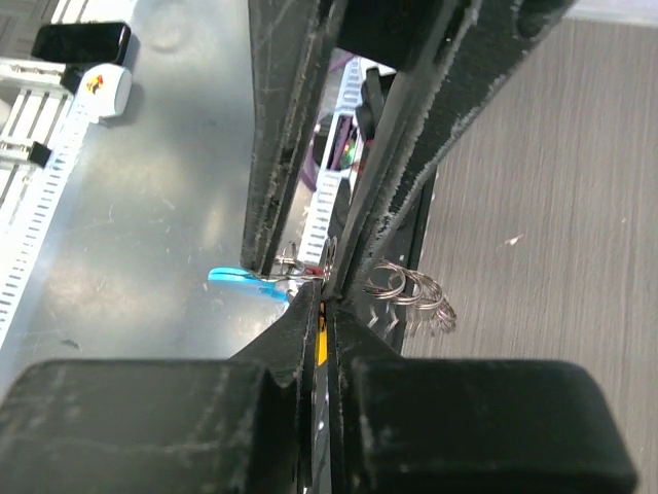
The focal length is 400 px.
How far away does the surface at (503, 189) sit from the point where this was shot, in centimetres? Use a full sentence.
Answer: In this image, the depth of the surface at (503, 189) is roughly 47.4 cm.
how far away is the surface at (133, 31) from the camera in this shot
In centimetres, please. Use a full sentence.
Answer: Looking through the camera, the surface at (133, 31) is about 58.3 cm away.
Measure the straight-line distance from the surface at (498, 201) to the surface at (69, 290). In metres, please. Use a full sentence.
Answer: The 3D distance between the surface at (498, 201) and the surface at (69, 290) comes to 0.533 m.
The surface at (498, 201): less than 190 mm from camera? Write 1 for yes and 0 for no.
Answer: 0
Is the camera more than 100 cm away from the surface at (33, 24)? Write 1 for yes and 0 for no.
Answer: 0
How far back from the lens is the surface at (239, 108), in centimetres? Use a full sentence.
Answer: From where the picture was taken, the surface at (239, 108) is about 53.3 cm away.
